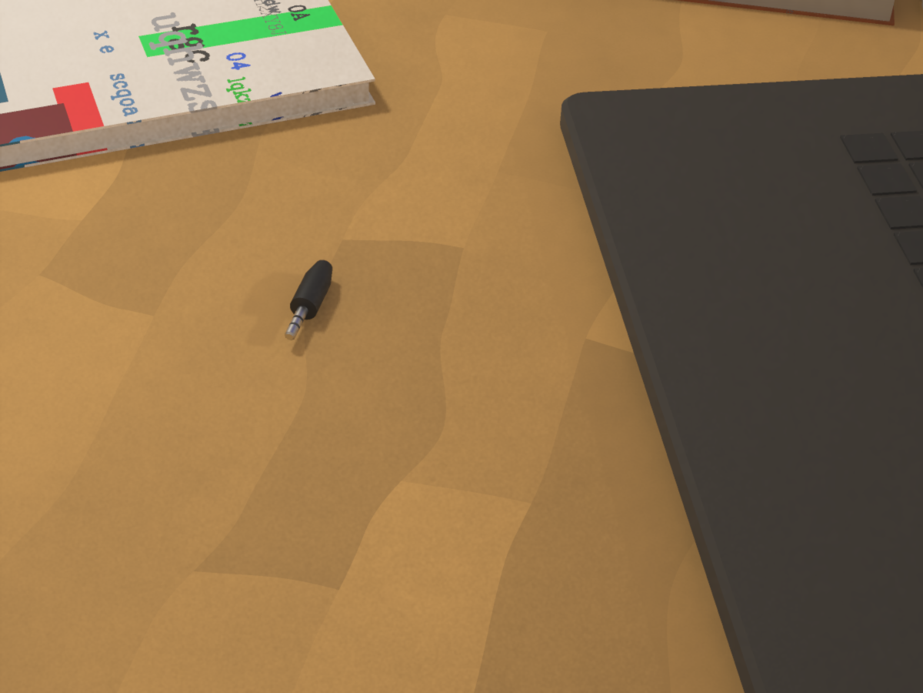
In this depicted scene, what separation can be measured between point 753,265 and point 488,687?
0.596 ft

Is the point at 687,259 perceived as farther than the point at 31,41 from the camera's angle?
No

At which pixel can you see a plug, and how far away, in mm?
[309, 296], 502 mm

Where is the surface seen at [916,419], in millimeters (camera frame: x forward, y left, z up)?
(464, -133, -21)

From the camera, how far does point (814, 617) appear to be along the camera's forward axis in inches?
16.07

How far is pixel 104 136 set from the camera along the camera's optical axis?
0.568 m

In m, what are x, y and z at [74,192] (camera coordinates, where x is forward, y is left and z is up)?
(0.553, 0.135, 0.054)

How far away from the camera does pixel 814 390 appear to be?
18.56 inches

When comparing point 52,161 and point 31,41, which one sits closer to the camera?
point 52,161

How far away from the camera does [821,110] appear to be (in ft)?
1.914

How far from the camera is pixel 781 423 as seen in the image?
46.1 centimetres

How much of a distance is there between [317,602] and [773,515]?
0.126 m

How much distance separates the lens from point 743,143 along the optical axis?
1.857 feet

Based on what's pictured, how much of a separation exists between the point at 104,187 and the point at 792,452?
0.846 feet

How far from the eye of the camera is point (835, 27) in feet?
2.137

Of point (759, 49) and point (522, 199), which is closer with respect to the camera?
point (522, 199)

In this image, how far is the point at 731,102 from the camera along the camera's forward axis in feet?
1.922

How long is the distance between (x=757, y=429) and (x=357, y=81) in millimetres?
219
